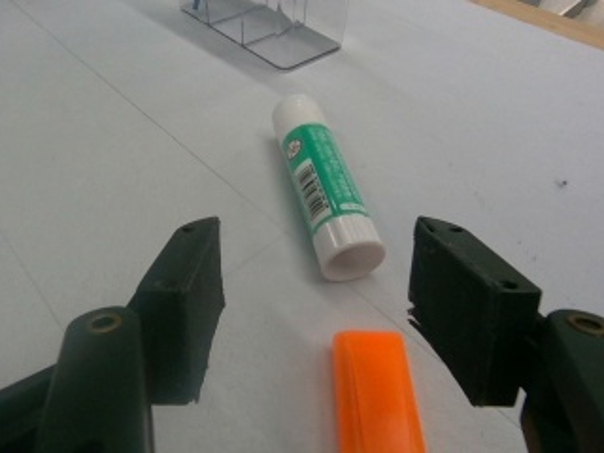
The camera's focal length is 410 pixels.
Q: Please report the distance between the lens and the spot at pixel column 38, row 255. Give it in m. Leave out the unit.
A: 0.163
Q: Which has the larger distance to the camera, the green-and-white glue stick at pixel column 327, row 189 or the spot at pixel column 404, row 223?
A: spot at pixel column 404, row 223
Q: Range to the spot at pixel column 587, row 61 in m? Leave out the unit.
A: 0.304
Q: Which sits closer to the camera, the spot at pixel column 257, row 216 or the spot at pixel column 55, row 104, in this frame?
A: spot at pixel column 257, row 216
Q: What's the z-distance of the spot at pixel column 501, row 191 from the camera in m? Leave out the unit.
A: 0.209
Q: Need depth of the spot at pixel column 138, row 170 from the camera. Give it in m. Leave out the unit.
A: 0.200
